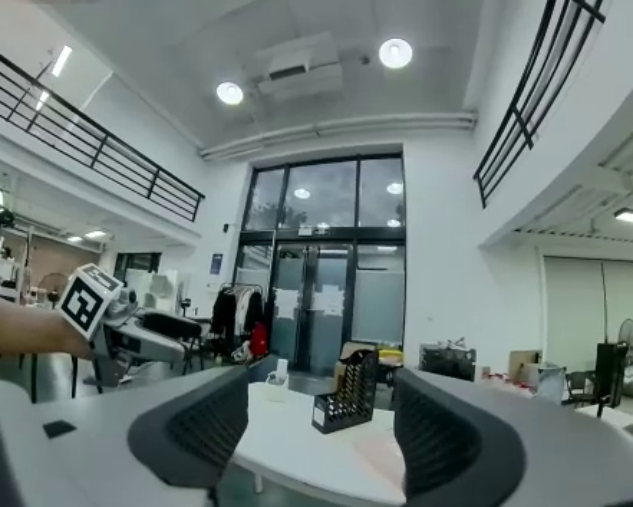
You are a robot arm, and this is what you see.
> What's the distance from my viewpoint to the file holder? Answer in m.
0.73
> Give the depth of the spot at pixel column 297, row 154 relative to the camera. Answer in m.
4.70
